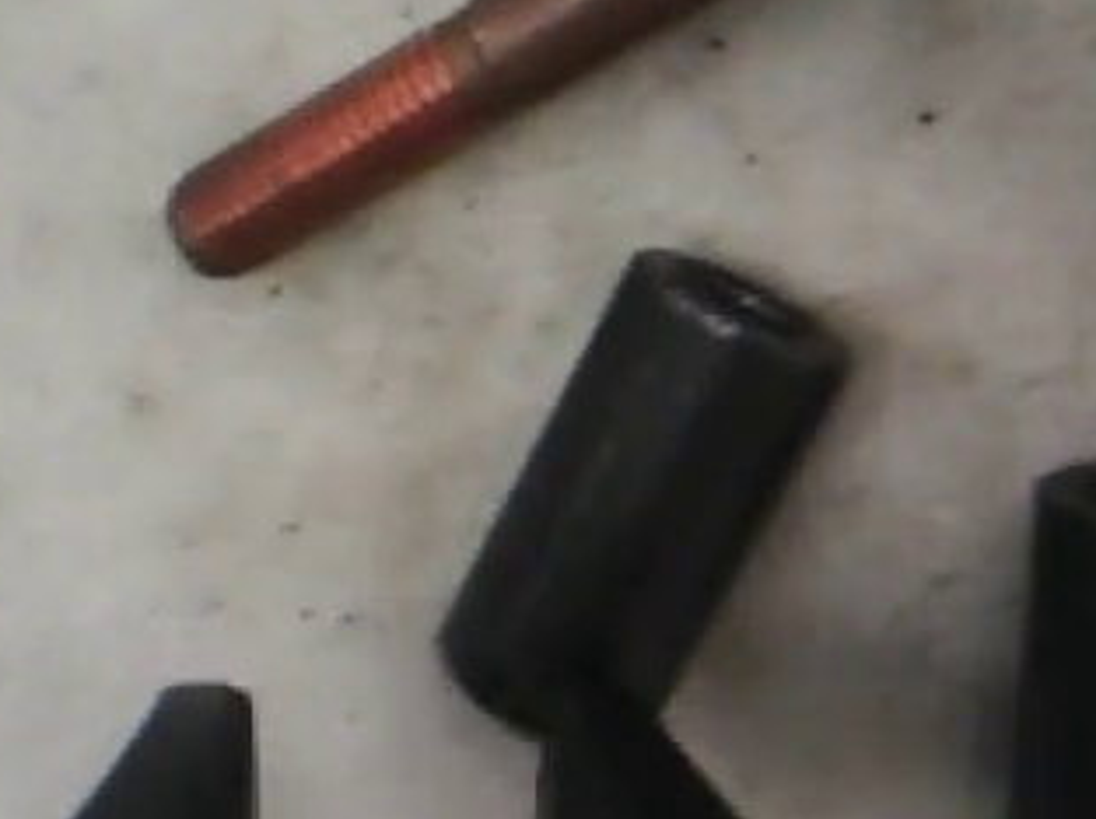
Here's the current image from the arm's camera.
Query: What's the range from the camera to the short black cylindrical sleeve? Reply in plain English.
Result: I'd say 119 mm.
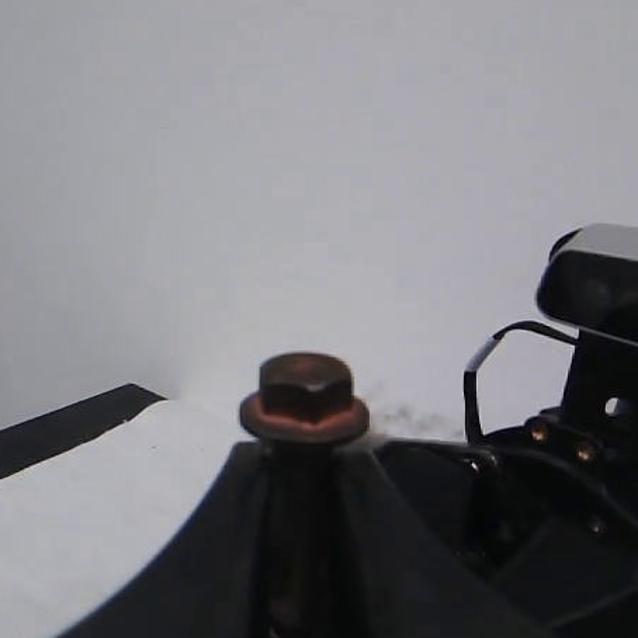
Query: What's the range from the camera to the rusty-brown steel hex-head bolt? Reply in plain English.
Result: I'd say 105 mm.
